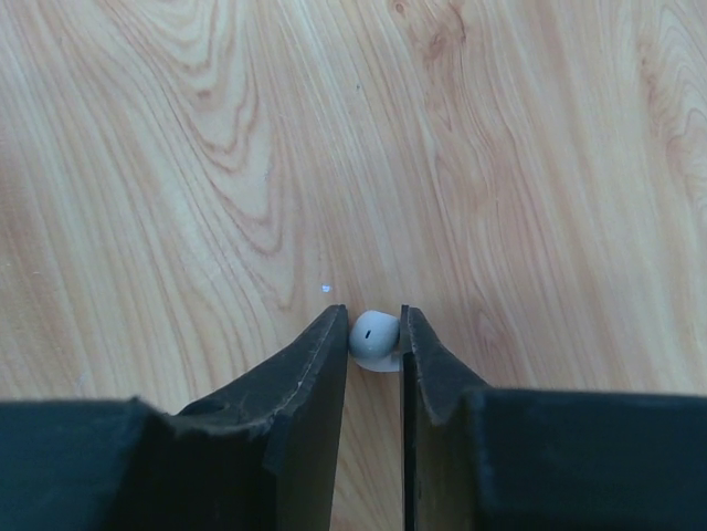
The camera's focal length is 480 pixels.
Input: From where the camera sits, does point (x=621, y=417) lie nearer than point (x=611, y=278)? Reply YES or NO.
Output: YES
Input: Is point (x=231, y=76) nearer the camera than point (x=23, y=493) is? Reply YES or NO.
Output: NO
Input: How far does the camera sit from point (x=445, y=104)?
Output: 16.3 cm
